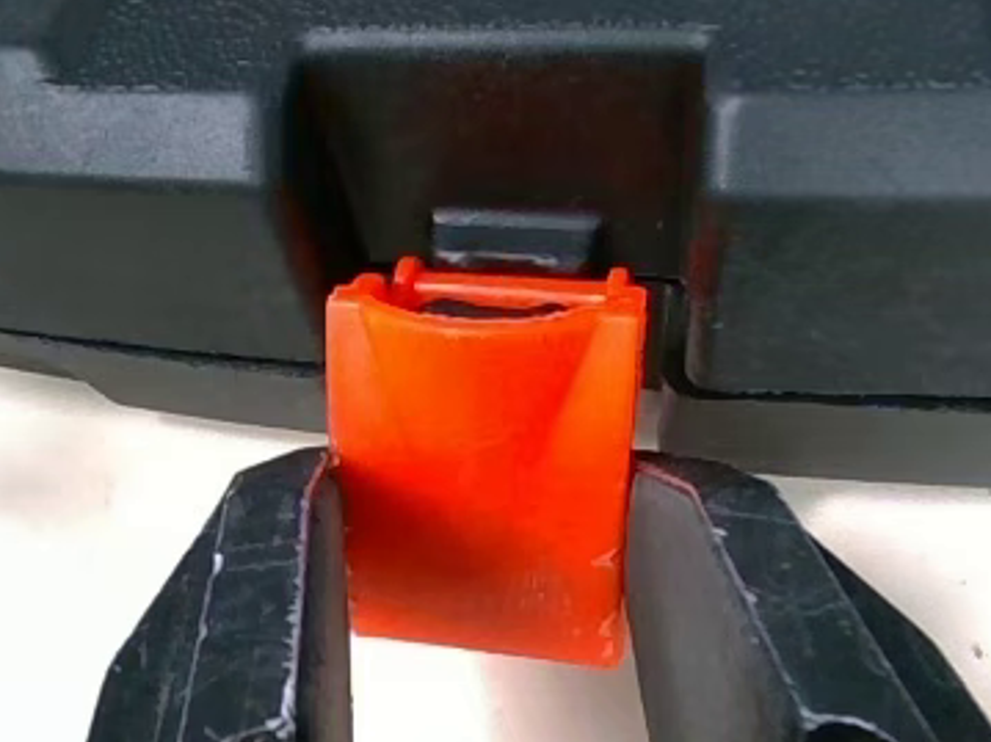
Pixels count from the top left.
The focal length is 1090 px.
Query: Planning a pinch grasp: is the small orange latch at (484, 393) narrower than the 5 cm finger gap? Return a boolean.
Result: true
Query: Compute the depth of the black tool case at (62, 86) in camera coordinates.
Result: ~10.1 cm
